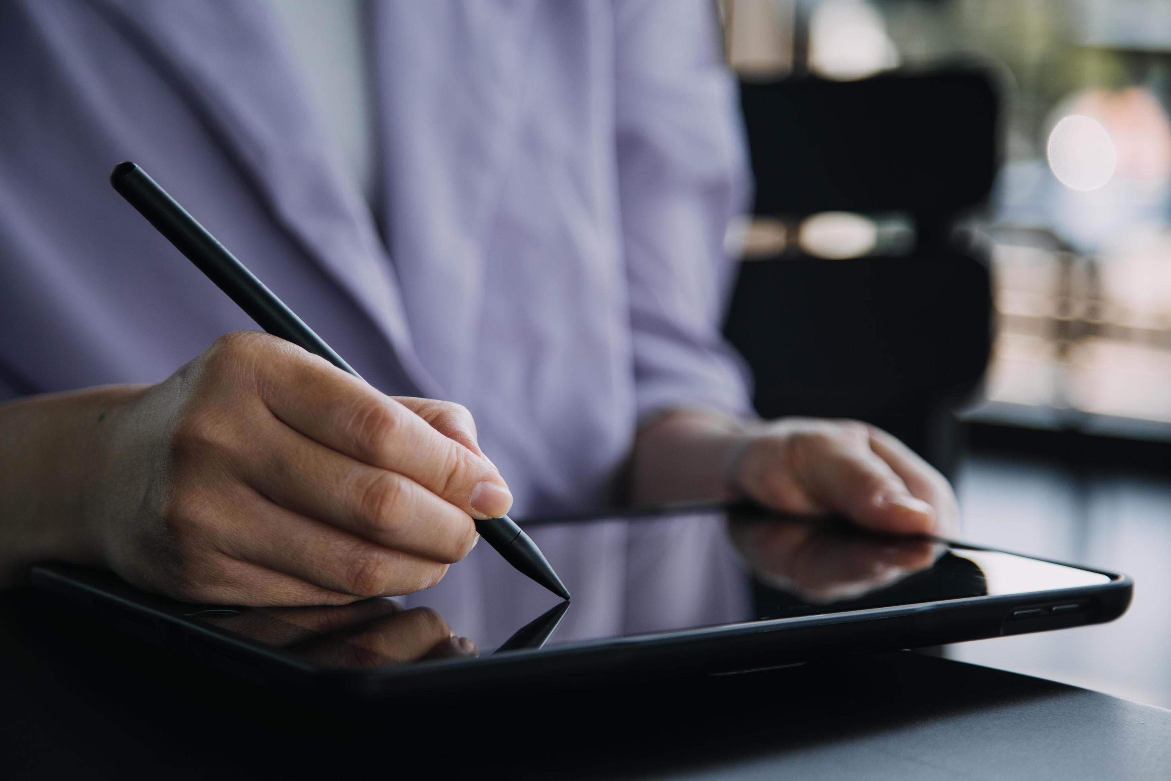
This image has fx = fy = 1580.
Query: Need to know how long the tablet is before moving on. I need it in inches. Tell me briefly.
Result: The overall length of the tablet works out to 10.3 inches.
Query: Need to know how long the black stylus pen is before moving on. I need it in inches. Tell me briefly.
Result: The overall length of the black stylus pen works out to 5.9 inches.
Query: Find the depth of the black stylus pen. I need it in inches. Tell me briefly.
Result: The depth of the black stylus pen is 15.2 inches.
